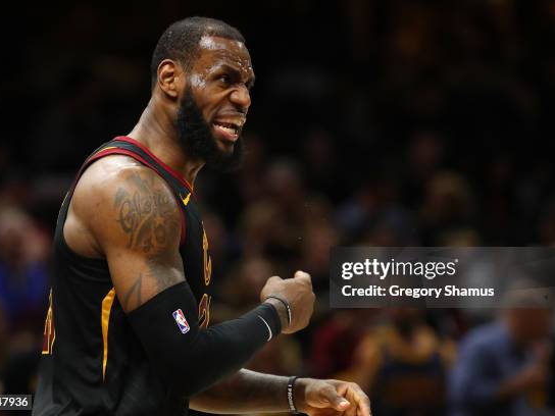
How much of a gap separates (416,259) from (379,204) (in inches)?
167

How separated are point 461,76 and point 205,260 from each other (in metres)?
10.3

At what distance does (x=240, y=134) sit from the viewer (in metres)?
6.95

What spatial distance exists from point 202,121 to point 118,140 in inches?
10.8

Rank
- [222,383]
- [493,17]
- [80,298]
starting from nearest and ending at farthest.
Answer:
1. [80,298]
2. [222,383]
3. [493,17]

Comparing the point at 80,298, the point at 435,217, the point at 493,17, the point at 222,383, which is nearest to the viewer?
the point at 80,298

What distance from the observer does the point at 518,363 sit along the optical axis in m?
10.3

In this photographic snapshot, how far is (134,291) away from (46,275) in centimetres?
487

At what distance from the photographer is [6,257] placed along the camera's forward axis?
440 inches

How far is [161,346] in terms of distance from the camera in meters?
5.79

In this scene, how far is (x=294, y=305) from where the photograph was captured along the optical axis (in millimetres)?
6875

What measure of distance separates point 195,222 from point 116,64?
7.58 meters

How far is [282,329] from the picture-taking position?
21.9 ft

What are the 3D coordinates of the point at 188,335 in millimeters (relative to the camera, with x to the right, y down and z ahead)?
(-245, 352, 5832)

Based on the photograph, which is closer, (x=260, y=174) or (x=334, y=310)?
(x=334, y=310)

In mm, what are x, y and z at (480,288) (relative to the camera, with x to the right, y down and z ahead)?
(673, 266, 7056)

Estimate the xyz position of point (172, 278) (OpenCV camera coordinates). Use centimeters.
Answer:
(-29, 20, 590)

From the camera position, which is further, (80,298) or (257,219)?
(257,219)

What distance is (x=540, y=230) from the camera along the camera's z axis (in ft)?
28.8

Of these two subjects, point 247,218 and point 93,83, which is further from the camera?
point 93,83

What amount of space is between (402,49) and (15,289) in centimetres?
661

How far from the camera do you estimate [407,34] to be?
54.7 ft

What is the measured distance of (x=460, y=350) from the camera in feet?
32.7
